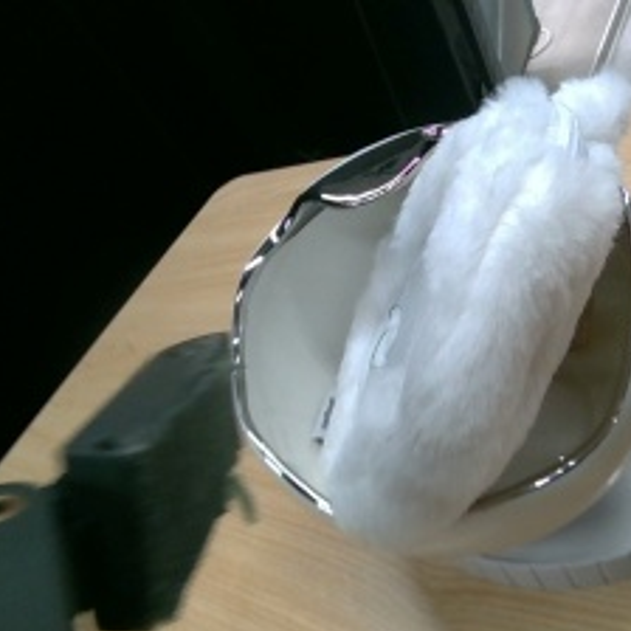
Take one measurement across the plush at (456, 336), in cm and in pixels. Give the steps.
Actual size ≈ 12.0 cm
Endpoints: (369, 542), (564, 83)
Apparent size = sqrt((564 - 369)^2 + (542 - 83)^2) = 499 px
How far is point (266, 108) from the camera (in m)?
1.277
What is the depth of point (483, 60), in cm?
138.0
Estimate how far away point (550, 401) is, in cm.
16.0
